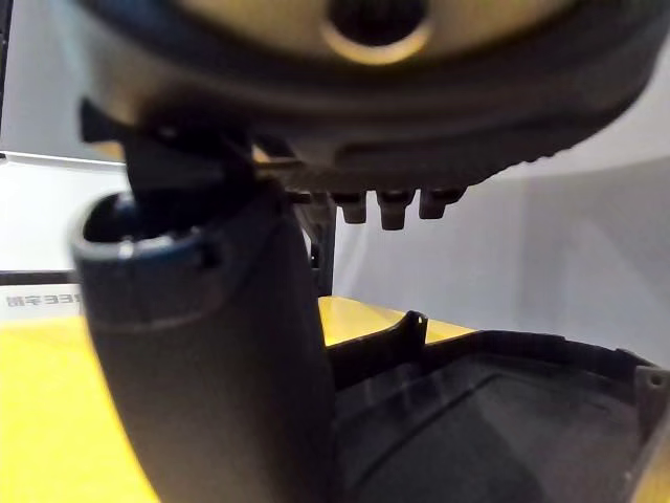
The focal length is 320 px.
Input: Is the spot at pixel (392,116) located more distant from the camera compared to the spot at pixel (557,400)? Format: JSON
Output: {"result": false}
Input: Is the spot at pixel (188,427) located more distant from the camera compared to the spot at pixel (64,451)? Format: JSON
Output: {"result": false}
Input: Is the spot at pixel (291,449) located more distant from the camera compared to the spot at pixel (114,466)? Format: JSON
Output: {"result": false}
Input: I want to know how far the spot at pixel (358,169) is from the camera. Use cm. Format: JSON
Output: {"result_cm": 6.9}
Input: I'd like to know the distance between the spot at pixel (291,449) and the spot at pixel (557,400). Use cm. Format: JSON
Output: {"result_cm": 21.5}
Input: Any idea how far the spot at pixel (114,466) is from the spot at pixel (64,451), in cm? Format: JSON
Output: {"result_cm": 3.1}
